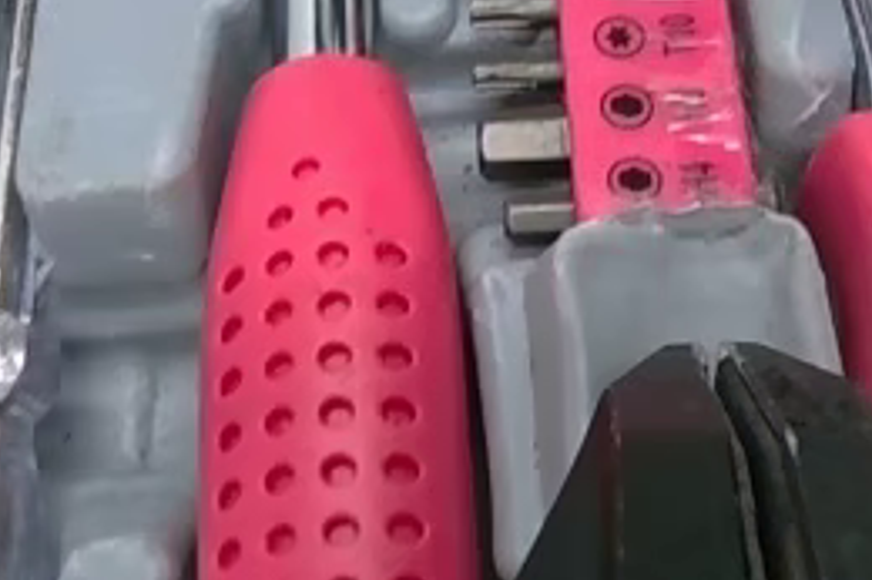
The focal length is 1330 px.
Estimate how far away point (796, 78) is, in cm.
12.2
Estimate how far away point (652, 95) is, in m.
0.12
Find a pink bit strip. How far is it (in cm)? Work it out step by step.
Location: (645, 21)
Edges: (559, 26), (726, 9)
Size in the image = √((726 - 559)² + (26 - 9)²) = 168 px
Physical size ≈ 1.6 cm
Distance = focal length · physical size / size in the image = 1330 · 1.6 / 168 = 12.7 cm
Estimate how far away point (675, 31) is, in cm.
12.1
